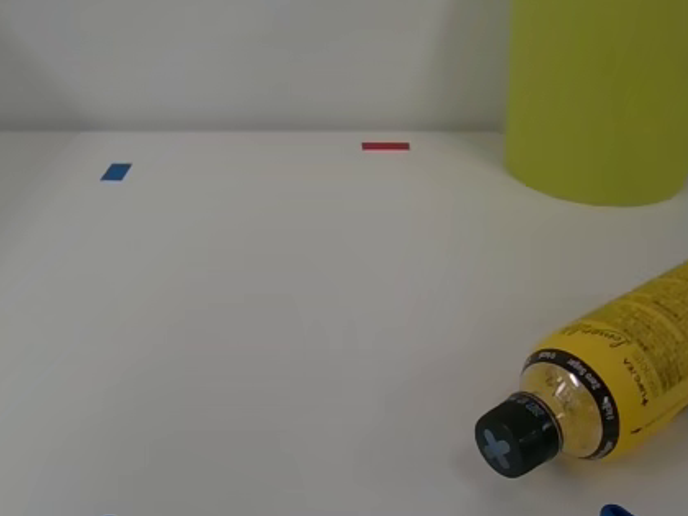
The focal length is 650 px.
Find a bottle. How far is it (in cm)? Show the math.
Location: (613, 379)
Edges: (600, 309), (662, 424)
Apparent size = √((662 − 600)² + (424 − 309)²) = 131 px
Physical size ≈ 5.8 cm
Distance = focal length × physical size ÷ apparent size = 650 × 5.8 ÷ 131 = 28.8 cm
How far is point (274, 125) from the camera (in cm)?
65.2
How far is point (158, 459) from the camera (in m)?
0.308
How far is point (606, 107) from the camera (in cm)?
47.1
